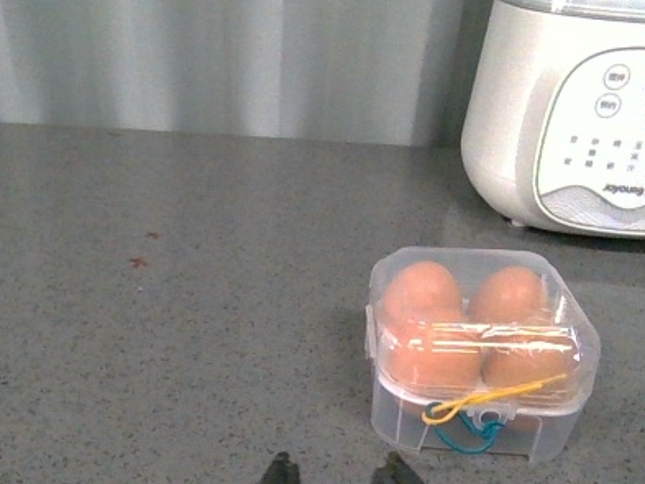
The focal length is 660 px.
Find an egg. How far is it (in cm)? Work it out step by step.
Location: (511, 294)
Opposite edges: (476, 294), (545, 294)
Span in the image = 545 - 476 = 69 px
Physical span ~ 3.4 cm
Depth = focal length * physical span / span in the image = 660 * 3.4 / 69 = 32.5 cm
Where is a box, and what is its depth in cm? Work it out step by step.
Location: (481, 340)
Opposite edges: (366, 345), (598, 360)
Span in the image = sqrt((598 - 366)**2 + (360 - 345)**2) = 232 px
Physical span ~ 10.2 cm
Depth = focal length * physical span / span in the image = 660 * 10.2 / 232 = 29.0 cm
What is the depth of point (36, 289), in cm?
42.3
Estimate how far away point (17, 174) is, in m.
0.610
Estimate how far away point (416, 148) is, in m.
0.750
